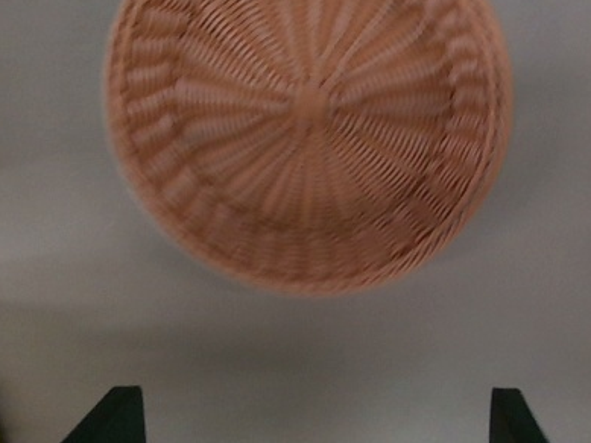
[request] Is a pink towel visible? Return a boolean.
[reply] False
